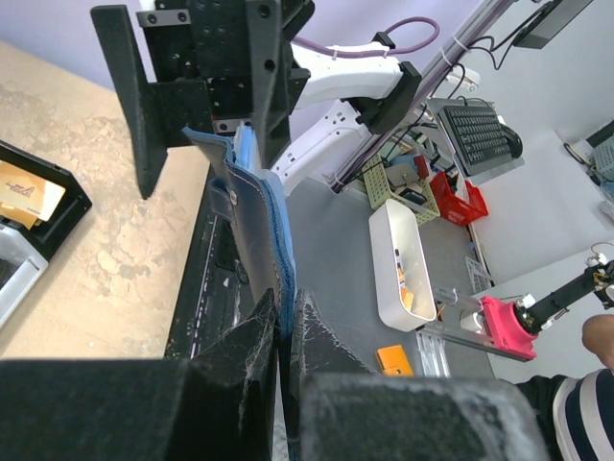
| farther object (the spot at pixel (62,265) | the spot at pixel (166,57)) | The spot at pixel (62,265) |
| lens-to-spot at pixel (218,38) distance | 25.1 cm |
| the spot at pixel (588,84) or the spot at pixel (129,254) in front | The spot at pixel (129,254) |
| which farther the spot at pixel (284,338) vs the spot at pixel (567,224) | The spot at pixel (567,224) |
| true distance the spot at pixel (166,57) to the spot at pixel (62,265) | 41.6 cm |
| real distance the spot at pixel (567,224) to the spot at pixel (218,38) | 292.4 cm |
